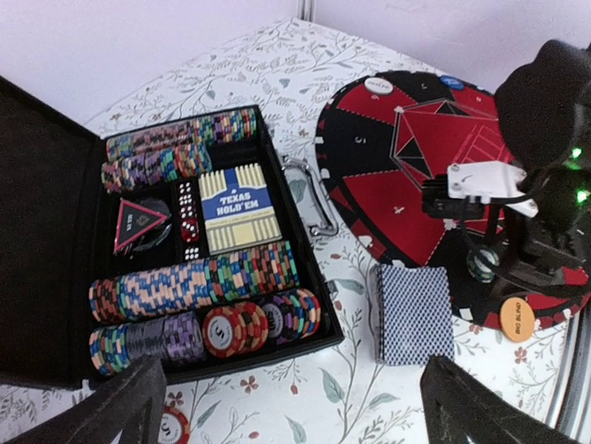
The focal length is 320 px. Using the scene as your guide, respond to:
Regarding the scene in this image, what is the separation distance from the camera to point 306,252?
26.2cm

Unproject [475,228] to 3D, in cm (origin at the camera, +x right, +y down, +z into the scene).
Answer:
(20.8, 1.1, 31.9)

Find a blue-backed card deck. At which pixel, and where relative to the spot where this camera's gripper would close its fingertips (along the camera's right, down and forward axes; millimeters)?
(413,314), offset (98, 26, 143)

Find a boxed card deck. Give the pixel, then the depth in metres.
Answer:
(238, 208), 0.292 metres

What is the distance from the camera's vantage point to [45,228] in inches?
9.01

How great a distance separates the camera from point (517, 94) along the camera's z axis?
13.6 centimetres

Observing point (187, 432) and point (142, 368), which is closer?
point (142, 368)

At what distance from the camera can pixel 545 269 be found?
18.8cm

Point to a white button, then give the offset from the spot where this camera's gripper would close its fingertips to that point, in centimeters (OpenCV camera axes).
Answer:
(378, 85), offset (14.0, -27.0, 38.1)

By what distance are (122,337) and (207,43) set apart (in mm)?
539

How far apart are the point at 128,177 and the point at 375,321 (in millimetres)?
280

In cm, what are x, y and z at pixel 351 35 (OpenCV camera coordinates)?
(12.9, -40.3, 60.9)

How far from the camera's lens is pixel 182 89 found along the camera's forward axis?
0.458m

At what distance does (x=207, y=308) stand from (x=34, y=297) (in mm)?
149

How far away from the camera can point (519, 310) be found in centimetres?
25.7

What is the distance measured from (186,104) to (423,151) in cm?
34.4

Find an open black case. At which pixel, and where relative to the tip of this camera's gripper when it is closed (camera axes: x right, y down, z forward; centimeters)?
[305, 278], offset (0.9, -0.4, 15.4)

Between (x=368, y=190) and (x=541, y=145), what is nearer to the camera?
(x=541, y=145)

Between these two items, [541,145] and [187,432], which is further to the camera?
[187,432]

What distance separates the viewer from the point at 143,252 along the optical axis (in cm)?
28.4

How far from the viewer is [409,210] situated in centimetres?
33.0

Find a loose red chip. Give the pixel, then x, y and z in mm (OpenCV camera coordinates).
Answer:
(171, 426), at (-96, 165, 200)
